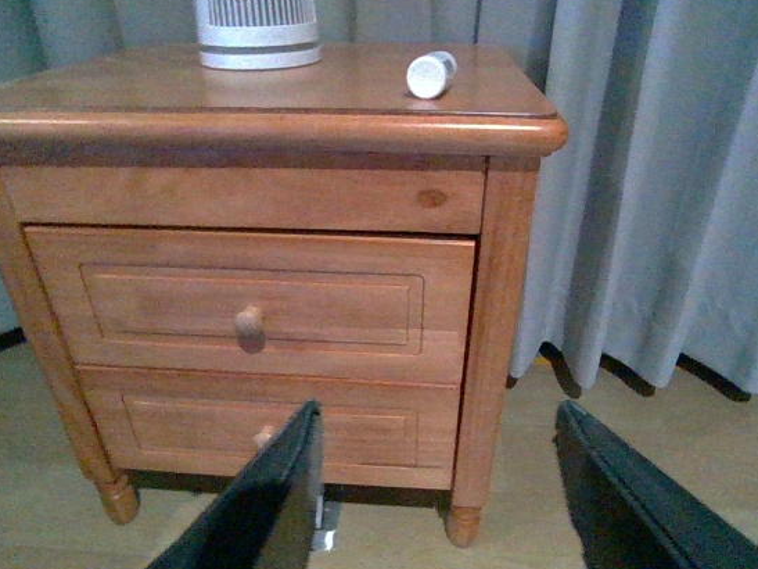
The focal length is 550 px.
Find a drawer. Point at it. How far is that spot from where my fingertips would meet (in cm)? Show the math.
Where the fingertips would meet: pixel (434, 420), depth ≈ 10.0 cm
Drawer: pixel (254, 306), depth ≈ 49.0 cm
Forward = object depth − fingertip depth = 49.0 − 10.0 = 39.0 cm
Right of the fingertips ≈ -12.9 cm
Down from the fingertips ≈ -1.4 cm
Total distance = √(forward² + right² + down²) = √(39.0² + (-12.9)² + (-1.4)²) = 41.1 cm
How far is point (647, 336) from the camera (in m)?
0.861
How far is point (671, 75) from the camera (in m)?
0.676
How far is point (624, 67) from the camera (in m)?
0.678
